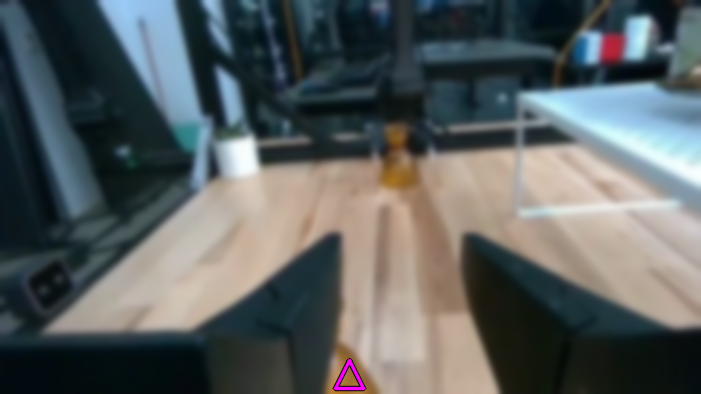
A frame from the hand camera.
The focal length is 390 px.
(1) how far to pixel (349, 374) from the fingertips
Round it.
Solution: 19 centimeters.
